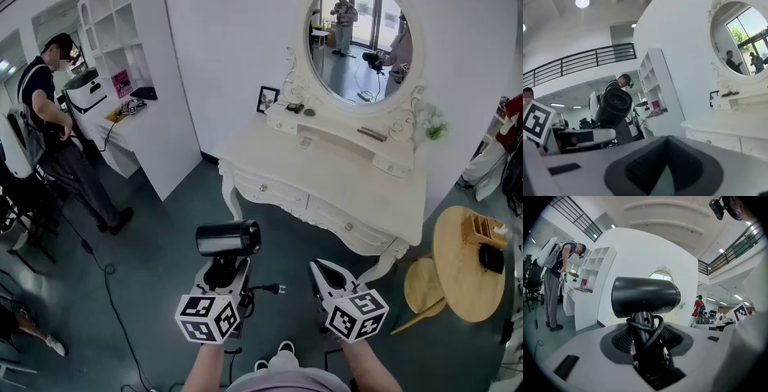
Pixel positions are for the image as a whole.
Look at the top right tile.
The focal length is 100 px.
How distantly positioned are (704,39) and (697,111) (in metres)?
0.890

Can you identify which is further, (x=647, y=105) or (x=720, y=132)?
(x=647, y=105)

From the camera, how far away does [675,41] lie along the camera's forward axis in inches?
46.11

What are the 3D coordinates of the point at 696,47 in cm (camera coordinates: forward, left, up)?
(86.7, -52.9, 54.1)

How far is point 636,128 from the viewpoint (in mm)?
2977

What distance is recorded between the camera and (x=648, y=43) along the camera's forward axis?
7.220 ft

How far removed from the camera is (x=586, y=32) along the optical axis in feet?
12.469

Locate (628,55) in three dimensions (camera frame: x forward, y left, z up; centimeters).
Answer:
(370.1, 71.0, 162.6)

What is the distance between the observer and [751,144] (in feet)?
0.773

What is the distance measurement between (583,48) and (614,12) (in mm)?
2343

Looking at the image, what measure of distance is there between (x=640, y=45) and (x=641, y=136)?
2763 mm

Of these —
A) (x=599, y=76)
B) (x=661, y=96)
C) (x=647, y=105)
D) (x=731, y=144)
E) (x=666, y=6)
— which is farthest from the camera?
(x=599, y=76)

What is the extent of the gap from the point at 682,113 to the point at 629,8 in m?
5.565

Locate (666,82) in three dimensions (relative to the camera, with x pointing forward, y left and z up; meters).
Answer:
(1.573, -0.349, 0.250)

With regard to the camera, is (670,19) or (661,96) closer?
(670,19)

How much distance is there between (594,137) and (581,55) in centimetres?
460.5

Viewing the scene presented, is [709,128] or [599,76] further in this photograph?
[599,76]

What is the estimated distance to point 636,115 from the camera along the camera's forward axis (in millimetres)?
2946

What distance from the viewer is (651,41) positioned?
6.487ft

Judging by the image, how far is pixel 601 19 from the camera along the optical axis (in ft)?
12.595

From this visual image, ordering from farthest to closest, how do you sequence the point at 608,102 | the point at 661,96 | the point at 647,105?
1. the point at 647,105
2. the point at 661,96
3. the point at 608,102

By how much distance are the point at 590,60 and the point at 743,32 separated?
448.2 cm

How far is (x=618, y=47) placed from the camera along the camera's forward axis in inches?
148.52
